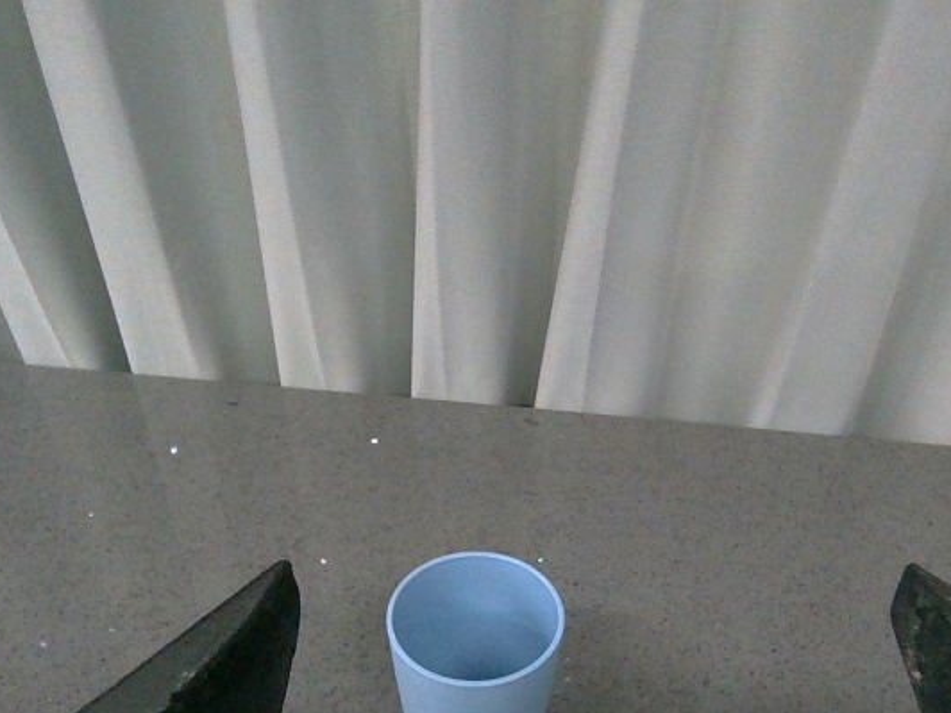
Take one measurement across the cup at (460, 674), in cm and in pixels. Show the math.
Physical size ≈ 6.8 cm
Opposite edges: (395, 674), (555, 674)
Size in pixels = 555 − 395 = 160 px
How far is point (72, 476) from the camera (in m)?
0.57
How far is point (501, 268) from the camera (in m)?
0.61
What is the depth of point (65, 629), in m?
0.43
